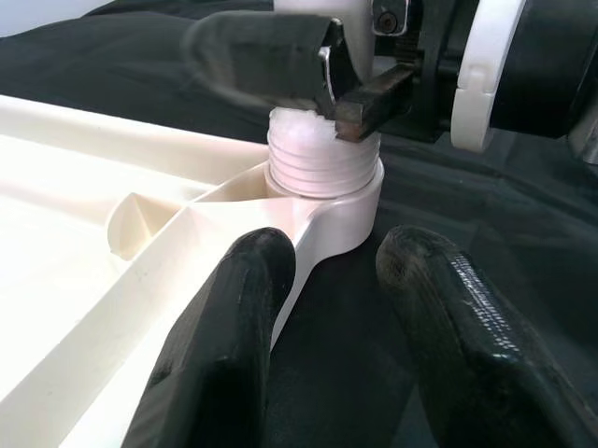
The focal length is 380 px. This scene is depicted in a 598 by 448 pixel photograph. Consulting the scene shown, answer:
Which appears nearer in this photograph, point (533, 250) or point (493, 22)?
point (493, 22)

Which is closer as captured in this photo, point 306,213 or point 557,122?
point 557,122

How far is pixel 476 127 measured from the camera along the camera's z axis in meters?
0.117

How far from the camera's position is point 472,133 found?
0.119 metres

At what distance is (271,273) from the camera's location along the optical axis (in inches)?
3.07

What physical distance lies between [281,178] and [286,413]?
10.1 centimetres

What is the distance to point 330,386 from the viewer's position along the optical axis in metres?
0.159

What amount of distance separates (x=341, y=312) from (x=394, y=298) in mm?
97

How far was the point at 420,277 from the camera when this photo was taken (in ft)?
0.250

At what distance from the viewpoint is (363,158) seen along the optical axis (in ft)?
0.565

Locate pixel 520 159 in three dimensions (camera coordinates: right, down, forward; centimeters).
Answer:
(16.5, -4.8, 28.4)

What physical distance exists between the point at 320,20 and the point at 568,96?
0.073 m

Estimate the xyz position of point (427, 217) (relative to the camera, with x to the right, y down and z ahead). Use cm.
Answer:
(8.0, -0.3, 24.2)

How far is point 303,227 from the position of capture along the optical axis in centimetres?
17.4

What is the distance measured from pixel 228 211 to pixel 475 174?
0.625ft

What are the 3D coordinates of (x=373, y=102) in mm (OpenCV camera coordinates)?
(20, -34, 107)

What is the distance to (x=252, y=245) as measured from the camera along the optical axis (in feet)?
0.278

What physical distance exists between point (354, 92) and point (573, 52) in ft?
0.193

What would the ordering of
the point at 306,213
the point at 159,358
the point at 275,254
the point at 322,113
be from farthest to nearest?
the point at 306,213 → the point at 322,113 → the point at 275,254 → the point at 159,358

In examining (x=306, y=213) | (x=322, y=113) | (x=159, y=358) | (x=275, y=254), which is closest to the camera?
(x=159, y=358)

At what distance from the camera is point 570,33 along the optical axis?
0.330 ft

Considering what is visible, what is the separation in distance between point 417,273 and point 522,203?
0.701 ft
